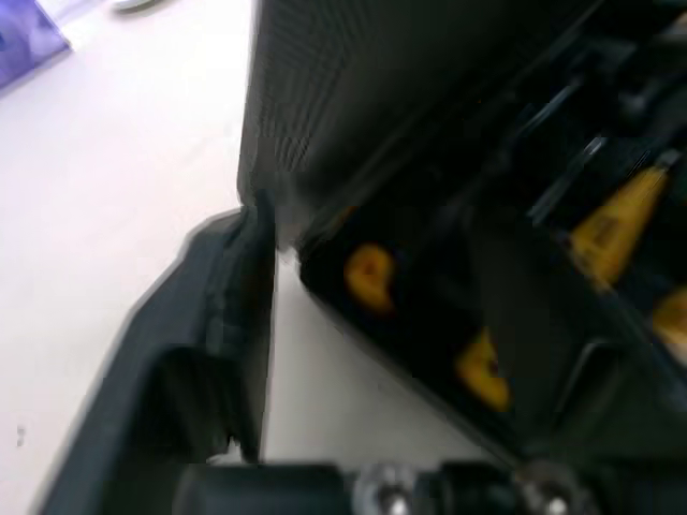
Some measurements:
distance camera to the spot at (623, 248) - 122 millimeters
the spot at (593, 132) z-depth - 141 millimeters
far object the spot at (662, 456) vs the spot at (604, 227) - The spot at (604, 227)
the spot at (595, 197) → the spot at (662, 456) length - 90 millimeters
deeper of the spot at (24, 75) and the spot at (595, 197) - The spot at (24, 75)
